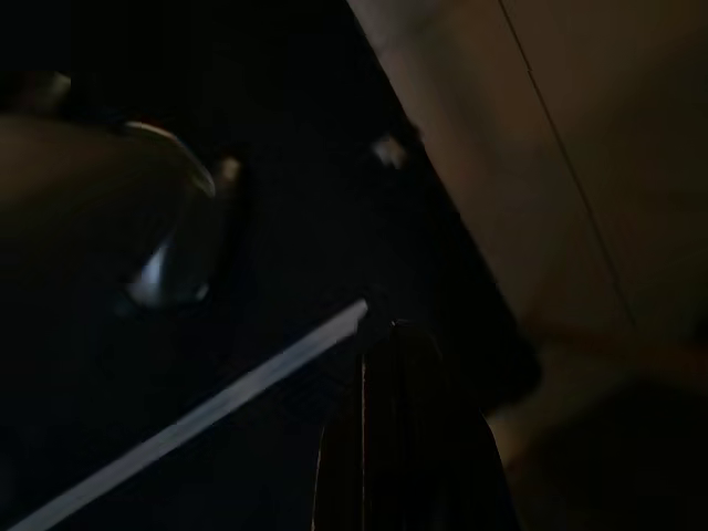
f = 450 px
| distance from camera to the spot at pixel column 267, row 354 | 600 mm |
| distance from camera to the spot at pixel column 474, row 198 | 619 mm |
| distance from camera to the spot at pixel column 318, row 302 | 589 mm |
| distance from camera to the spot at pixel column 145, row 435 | 604 mm |
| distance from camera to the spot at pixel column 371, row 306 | 608 mm |
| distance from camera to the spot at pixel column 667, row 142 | 777 mm |
